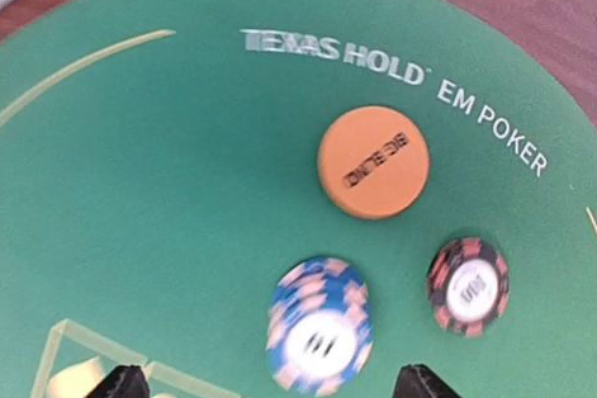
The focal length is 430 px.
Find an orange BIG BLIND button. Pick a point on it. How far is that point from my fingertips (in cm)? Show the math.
Where the fingertips would meet: at (270, 393), depth ≈ 9.2 cm
Orange BIG BLIND button: at (374, 154), depth ≈ 18.6 cm
Ahead = object depth - fingertip depth = 18.6 - 9.2 = 9.4 cm
Right of the fingertips ≈ 4.7 cm
Down from the fingertips ≈ -5.9 cm
Straight-line distance = √(ahead² + right² + down²) = √(9.4² + 4.7² + (-5.9)²) = 12.1 cm
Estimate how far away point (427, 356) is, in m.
0.175
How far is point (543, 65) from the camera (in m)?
0.202
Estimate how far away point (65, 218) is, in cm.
18.0
